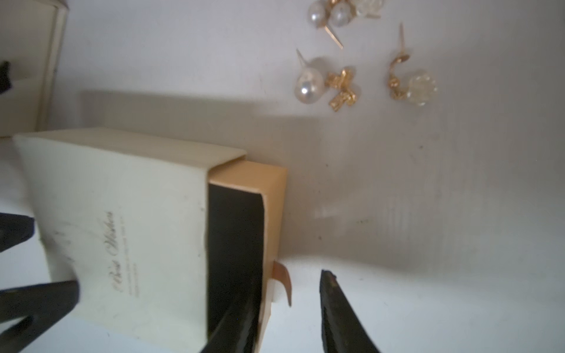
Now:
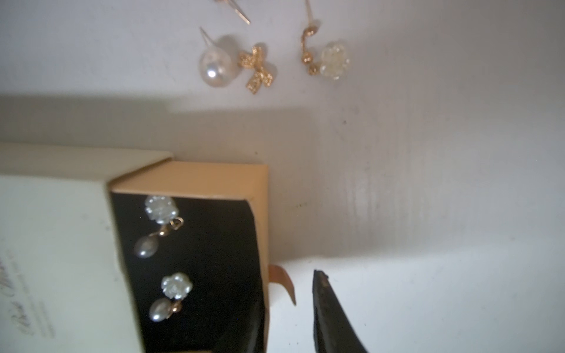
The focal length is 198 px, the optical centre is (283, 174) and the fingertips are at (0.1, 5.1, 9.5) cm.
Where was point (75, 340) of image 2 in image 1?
[153, 302]
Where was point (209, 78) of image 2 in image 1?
[301, 94]
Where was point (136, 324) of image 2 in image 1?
[206, 299]
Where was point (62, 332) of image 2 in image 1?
[144, 294]
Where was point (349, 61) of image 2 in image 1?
[436, 90]
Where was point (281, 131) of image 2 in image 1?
[355, 148]
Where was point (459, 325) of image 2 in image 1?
out of view
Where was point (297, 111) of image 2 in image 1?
[375, 131]
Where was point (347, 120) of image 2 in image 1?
[424, 146]
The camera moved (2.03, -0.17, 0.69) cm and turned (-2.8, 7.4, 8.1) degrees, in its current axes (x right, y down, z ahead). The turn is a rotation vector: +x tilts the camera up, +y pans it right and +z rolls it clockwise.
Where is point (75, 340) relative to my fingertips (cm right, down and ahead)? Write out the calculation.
Same point in image 1: (153, 302)
Lens distortion: small
Without the rotation = (153, 302) rotated by (2.8, -7.4, -8.1) degrees = (139, 319)
Shift in x = 139 − 75 = 64 px
Pixels from centre = 139 − 283 = -144 px
Depth = (focal length × move right − pixels from centre × move ahead) / shift = (198 × 2.03 − (-144) × 0.69) / 64 = (401.94 − (-99.36)) / 64 = 501.3 / 64 = 7.8 cm
Right of the camera ≈ -8.2 cm
Down from the camera ≈ 6.1 cm
Offset = (right, down, depth) − fingertips = (-8.2, 6.1, 7.8) − (0.1, 5.1, 9.5) = (-8.3, 1.0, -1.7) cm
Is that point where the fingertips would close? no
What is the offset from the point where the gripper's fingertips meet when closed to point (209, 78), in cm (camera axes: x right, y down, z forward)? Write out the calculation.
Same point in image 1: (301, 94)
Lens distortion: small
Without the rotation = (301, 94) rotated by (2.8, -7.4, -8.1) degrees = (263, 83)
Shift in x = 263 − 209 = 54 px
Pixels from centre = 263 − 283 = -20 px
Depth = (focal length × move right − pixels from centre × move ahead) / shift = (198 × 2.03 − (-20) × 0.69) / 54 = (401.94 − (-13.8)) / 54 = 415.74 / 54 = 7.7 cm
Right of the camera ≈ -2.9 cm
Down from the camera ≈ -3.5 cm
Offset = (right, down, depth) − fingertips = (-2.9, -3.5, 7.7) − (0.1, 5.1, 9.5) = (-3.0, -8.6, -1.8) cm
Is that point where the fingertips would close? no
